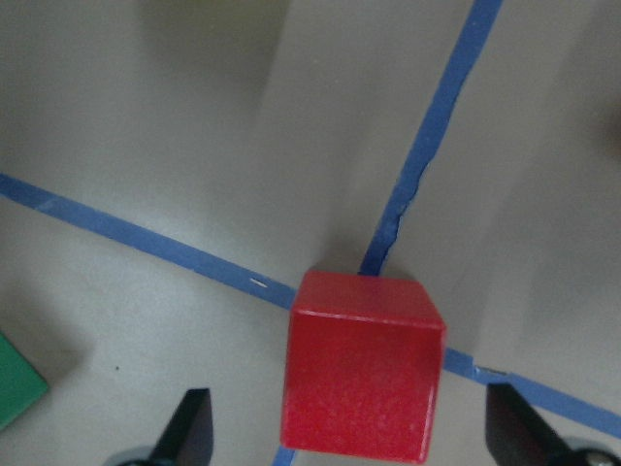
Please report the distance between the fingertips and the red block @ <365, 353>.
2.8 cm.
